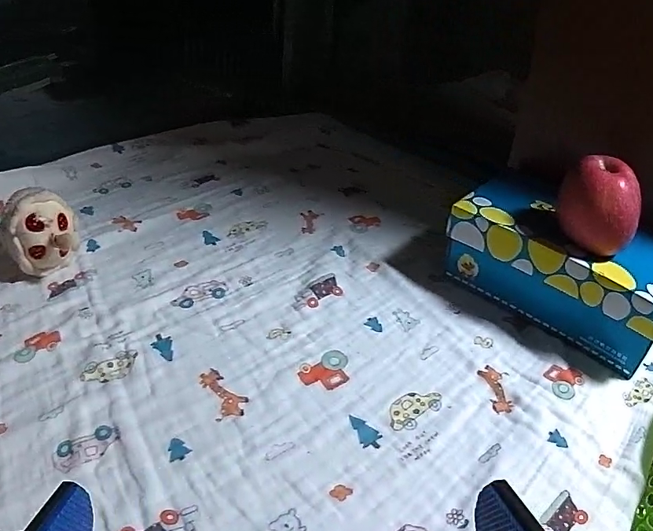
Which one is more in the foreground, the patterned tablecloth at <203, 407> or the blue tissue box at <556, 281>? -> patterned tablecloth
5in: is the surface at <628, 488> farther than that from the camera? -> yes
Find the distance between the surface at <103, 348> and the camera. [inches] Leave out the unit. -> 14.2
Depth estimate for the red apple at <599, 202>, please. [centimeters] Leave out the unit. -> 35.6
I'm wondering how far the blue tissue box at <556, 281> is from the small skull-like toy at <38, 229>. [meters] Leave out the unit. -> 0.475
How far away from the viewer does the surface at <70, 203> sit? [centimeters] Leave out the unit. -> 56.4
